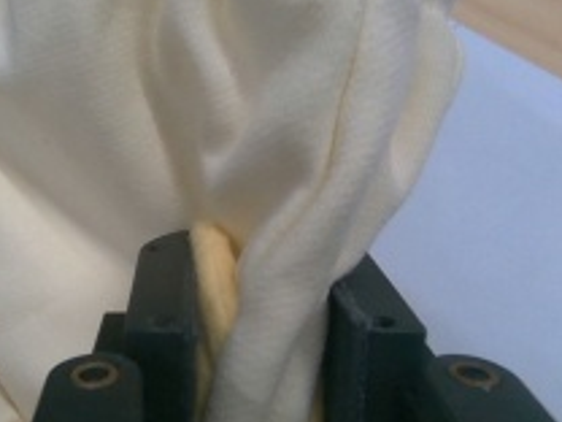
**Question:** Farther one, the surface at <363, 363> or the surface at <1, 66>?
**Answer:** the surface at <1, 66>

**Question:** Can you estimate how far the surface at <1, 66> is from the surface at <363, 363> in millimeters? A rough figure will do.
**Answer:** 84 millimeters

**Question:** farther from camera: the surface at <474, 50> than the surface at <249, 274>? Yes or no?
**Answer:** yes

**Question:** Tell me the distance from the viewpoint to the surface at <52, 104>. Measure in millimeters. A rough figure will do.
**Answer:** 101 millimeters

